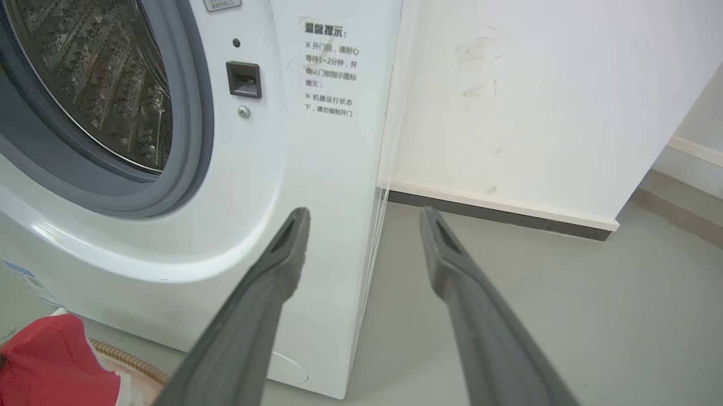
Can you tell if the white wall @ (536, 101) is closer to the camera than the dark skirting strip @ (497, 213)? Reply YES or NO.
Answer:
YES.
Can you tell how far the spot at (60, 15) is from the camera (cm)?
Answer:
41.2 cm.
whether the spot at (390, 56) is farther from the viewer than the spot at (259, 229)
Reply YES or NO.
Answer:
NO.
